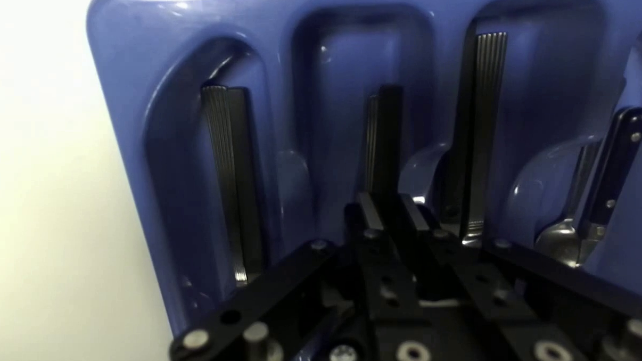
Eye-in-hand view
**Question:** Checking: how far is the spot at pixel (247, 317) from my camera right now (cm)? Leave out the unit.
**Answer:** 9

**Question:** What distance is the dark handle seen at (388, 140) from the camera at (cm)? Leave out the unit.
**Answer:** 16

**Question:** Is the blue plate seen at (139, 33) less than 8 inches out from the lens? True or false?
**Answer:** True

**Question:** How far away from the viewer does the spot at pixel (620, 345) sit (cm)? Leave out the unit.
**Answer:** 9

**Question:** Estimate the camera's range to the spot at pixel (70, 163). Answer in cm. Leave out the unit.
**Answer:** 21

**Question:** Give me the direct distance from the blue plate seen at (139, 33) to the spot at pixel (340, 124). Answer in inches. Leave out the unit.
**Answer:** 4

